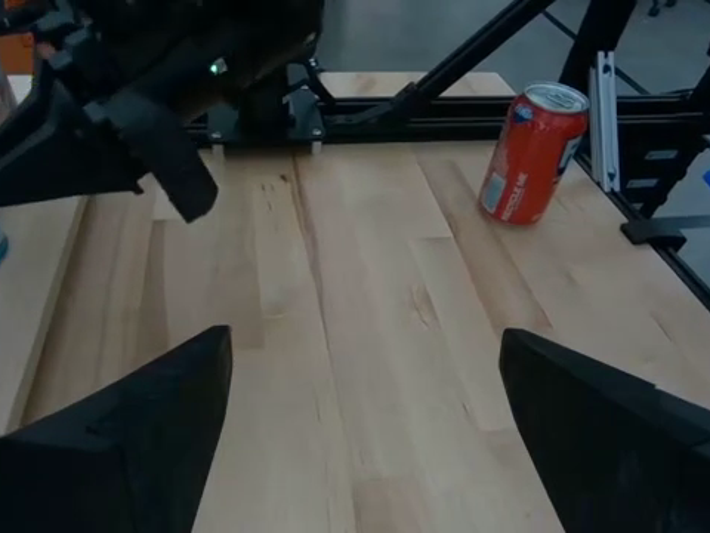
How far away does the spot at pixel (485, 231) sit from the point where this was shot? 469 mm
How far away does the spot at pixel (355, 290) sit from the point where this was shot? 398 mm
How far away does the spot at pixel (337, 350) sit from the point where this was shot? 356 mm
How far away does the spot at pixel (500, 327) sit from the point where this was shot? 386 mm
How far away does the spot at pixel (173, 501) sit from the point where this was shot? 73 mm
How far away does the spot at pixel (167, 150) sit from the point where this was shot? 192 mm
